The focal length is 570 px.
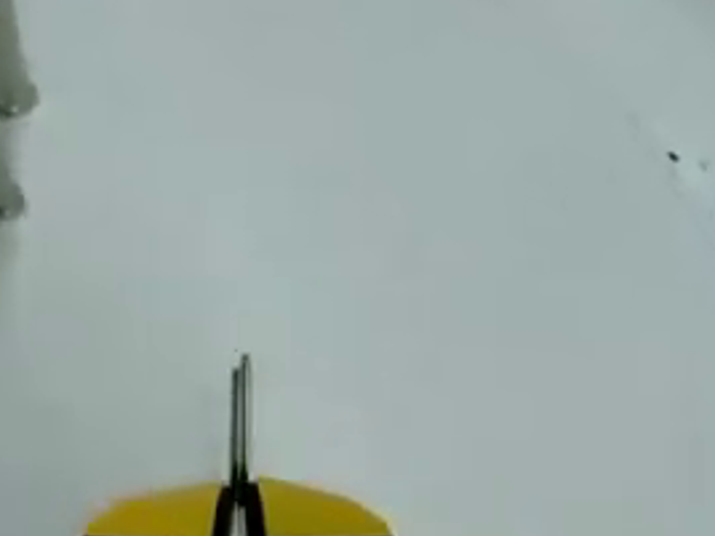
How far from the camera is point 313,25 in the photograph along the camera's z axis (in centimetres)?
31.3

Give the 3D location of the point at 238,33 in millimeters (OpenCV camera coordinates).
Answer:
(-62, -131, 291)

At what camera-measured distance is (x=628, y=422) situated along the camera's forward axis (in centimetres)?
22.0

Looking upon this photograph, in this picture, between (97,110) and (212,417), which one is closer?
(212,417)

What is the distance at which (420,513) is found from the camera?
178 millimetres

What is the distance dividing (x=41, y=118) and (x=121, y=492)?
6.81 inches

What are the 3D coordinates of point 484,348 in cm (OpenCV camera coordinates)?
(5.1, 3.2, 22.1)

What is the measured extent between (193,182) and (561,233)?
0.580 ft

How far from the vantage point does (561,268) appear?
0.256 meters

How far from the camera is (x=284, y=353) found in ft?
0.645

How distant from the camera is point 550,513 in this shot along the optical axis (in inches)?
7.49

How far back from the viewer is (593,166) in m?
0.309

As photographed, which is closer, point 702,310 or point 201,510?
point 201,510

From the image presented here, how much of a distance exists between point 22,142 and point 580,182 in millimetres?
284

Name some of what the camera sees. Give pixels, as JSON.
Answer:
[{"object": "thin cotter pin", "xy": [238, 414]}]

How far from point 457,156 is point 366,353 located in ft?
0.401

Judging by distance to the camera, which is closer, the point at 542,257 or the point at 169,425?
the point at 169,425

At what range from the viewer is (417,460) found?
0.188m
